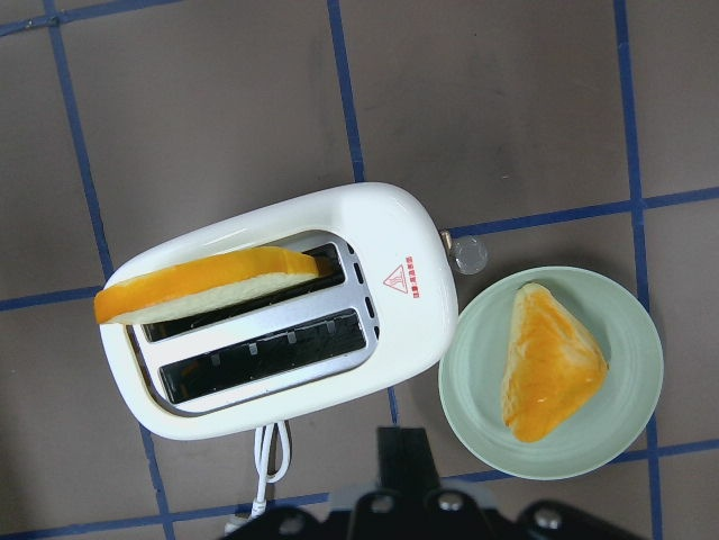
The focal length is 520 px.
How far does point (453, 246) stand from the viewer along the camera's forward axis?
13.08 inches

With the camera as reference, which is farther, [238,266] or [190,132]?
[190,132]

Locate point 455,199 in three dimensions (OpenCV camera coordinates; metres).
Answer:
(0.084, -0.063, 0.468)

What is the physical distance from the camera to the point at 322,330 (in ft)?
1.095

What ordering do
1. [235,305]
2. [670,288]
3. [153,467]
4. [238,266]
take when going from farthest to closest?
[153,467] > [670,288] > [235,305] > [238,266]

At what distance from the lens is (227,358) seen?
35.0 cm

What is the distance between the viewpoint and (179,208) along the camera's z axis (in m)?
0.475

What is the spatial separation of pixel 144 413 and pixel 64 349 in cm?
23.1

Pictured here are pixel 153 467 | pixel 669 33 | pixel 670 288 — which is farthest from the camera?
pixel 153 467

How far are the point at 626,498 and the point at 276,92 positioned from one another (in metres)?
0.509

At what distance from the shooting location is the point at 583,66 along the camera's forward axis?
44.7 cm

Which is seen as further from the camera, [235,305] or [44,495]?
[44,495]

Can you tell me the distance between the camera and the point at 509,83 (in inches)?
17.76

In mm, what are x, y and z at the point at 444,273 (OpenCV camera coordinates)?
(50, 2, 314)

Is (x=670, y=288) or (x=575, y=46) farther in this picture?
(x=670, y=288)

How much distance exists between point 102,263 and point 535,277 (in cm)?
39.5

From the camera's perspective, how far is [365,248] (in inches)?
12.27

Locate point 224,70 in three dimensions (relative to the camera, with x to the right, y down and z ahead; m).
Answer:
(-0.120, -0.174, 0.454)

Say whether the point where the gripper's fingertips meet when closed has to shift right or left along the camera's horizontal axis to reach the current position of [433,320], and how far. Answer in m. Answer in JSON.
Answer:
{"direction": "right", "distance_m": 0.031}

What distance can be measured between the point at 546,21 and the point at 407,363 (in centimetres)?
32.1

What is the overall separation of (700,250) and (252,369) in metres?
0.407

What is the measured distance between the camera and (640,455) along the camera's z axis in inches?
19.85

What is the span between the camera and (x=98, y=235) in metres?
0.481

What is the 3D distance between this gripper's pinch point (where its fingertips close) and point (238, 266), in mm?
122

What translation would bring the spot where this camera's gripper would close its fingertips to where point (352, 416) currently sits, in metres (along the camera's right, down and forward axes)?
(-0.021, 0.084, 0.344)

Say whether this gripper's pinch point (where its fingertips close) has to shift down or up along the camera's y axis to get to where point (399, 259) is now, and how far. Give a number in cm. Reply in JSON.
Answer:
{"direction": "up", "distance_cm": 6.4}

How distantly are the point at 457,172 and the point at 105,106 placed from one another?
0.318 meters
